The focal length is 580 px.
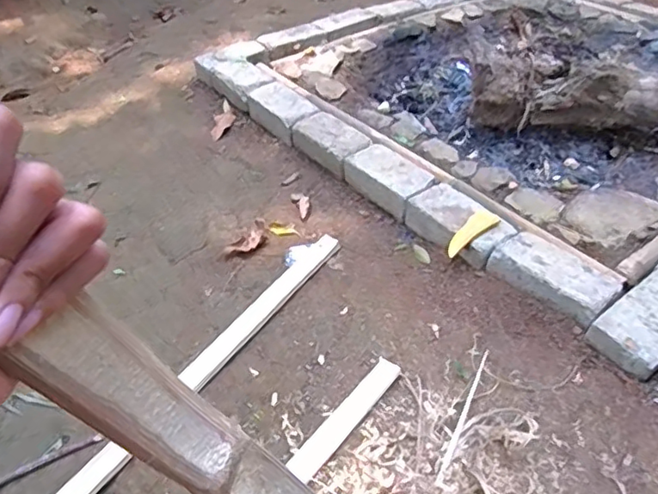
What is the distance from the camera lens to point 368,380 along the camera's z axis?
91.8 cm

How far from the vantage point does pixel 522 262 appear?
1.012m

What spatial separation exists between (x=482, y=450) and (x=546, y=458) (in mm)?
87

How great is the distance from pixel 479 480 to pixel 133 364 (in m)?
0.637

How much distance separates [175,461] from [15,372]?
10.2 centimetres

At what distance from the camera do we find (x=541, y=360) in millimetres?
922

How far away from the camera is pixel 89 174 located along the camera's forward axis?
4.784 feet

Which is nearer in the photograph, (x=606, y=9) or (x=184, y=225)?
(x=184, y=225)

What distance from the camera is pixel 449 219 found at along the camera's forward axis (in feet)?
3.695

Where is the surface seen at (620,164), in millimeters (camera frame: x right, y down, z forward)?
(738, -208, 1463)

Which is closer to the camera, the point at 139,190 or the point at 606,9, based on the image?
the point at 139,190

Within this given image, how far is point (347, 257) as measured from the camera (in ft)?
3.818

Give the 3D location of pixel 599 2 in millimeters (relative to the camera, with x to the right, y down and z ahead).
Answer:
(972, -880, 2082)

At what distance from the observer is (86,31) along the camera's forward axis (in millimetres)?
2282

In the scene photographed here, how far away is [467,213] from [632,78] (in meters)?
0.595

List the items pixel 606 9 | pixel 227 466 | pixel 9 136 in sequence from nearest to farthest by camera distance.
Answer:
pixel 9 136, pixel 227 466, pixel 606 9

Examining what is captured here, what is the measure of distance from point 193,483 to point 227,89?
155.1cm

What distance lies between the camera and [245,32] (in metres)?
2.121

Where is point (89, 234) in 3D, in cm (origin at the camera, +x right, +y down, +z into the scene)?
(-8.2, -0.4, 20.0)

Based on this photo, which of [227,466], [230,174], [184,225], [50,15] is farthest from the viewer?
[50,15]

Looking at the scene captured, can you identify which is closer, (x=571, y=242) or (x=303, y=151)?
(x=571, y=242)

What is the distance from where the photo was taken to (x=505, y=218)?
113.1cm

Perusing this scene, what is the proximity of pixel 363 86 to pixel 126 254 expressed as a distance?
35.10 inches
